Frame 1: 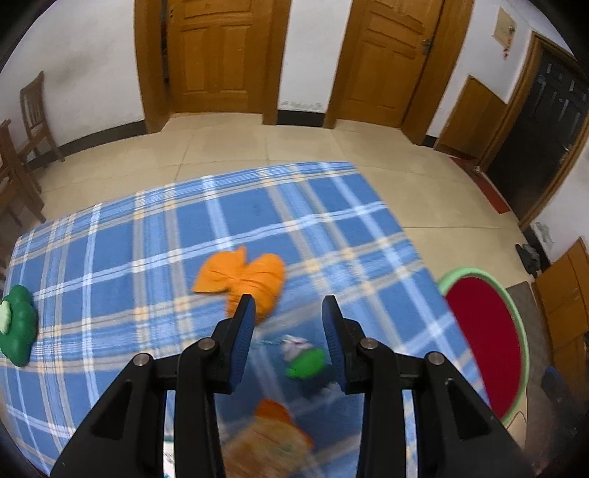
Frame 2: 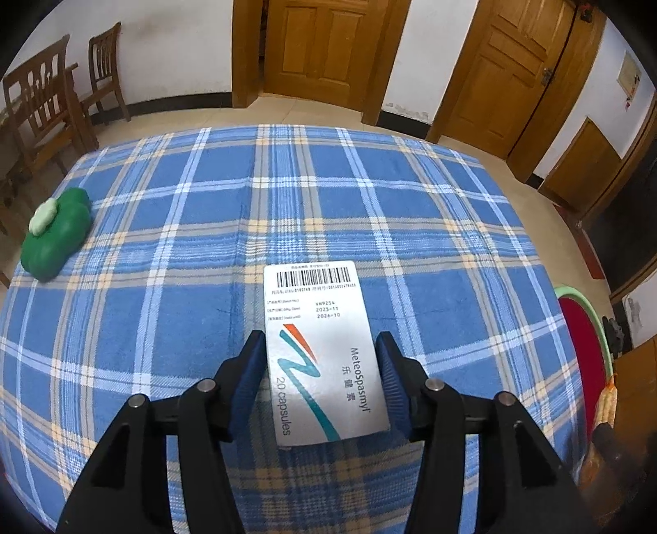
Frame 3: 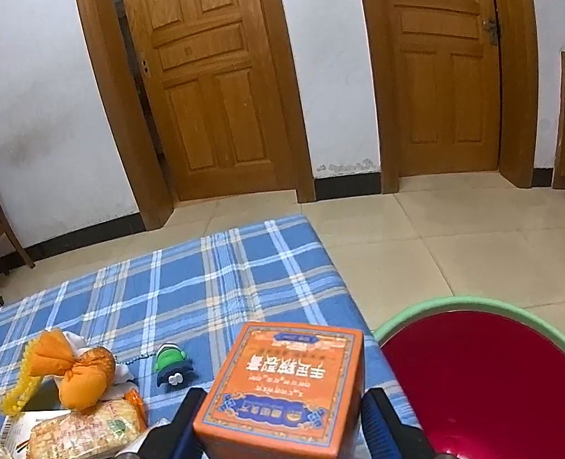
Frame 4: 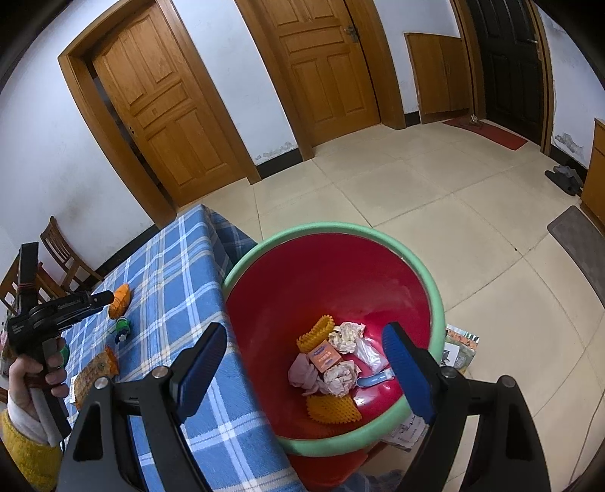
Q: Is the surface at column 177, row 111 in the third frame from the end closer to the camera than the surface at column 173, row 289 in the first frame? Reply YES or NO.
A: NO
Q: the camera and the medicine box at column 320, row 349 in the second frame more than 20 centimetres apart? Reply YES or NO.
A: NO
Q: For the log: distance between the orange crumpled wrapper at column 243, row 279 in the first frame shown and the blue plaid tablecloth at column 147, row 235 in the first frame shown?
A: 12.0 centimetres
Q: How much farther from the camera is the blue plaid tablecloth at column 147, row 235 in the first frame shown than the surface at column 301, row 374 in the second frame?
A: 9.0 centimetres
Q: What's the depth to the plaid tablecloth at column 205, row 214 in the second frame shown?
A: 16.4 centimetres
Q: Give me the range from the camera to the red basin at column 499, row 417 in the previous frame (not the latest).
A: 30.2 centimetres
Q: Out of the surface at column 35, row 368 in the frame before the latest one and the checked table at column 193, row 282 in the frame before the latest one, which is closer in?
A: the surface at column 35, row 368 in the frame before the latest one
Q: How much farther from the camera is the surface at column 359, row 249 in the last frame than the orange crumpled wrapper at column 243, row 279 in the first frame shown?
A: 11.4 centimetres
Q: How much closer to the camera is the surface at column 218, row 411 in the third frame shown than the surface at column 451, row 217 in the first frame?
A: 107.8 centimetres
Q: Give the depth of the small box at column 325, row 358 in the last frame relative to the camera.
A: 37.2 centimetres
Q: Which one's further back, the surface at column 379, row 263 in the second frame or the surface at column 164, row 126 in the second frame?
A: the surface at column 164, row 126 in the second frame
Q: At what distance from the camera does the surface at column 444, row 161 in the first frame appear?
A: 163.4 centimetres
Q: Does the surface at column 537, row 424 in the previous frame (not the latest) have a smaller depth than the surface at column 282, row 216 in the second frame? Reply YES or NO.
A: NO
